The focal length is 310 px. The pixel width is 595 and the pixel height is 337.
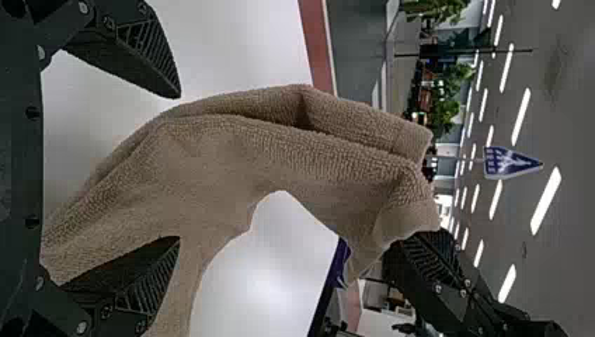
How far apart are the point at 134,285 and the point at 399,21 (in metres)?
8.12

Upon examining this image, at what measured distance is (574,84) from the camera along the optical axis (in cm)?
400.5

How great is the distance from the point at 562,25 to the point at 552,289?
388.9 centimetres

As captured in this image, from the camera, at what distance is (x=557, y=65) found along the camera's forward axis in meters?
4.58

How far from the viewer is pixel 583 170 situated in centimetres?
363.4

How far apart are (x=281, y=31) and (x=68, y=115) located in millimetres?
318

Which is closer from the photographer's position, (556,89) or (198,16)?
(198,16)

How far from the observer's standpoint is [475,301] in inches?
8.38

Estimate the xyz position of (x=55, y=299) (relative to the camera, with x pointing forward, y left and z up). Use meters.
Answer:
(0.098, 0.079, -0.043)

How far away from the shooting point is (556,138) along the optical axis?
4413mm

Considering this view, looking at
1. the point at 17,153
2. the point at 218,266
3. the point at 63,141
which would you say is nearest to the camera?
the point at 17,153

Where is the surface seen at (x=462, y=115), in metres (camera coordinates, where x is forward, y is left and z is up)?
(9.648, -5.258, 1.641)

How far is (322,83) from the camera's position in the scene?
3109 millimetres

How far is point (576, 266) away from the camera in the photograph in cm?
366.1

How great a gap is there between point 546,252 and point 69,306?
5.81 meters

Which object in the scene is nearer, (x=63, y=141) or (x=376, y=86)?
(x=63, y=141)

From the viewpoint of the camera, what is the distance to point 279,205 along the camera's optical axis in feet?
1.59

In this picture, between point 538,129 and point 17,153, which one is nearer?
point 17,153

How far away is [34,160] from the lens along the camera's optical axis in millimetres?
90

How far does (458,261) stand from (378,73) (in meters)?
5.83

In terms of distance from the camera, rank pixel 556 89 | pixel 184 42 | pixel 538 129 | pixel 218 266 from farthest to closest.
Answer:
pixel 538 129 > pixel 556 89 > pixel 218 266 > pixel 184 42

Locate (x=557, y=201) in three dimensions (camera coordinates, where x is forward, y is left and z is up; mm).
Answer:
(4213, -3645, -481)

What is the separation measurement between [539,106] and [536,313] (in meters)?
3.38
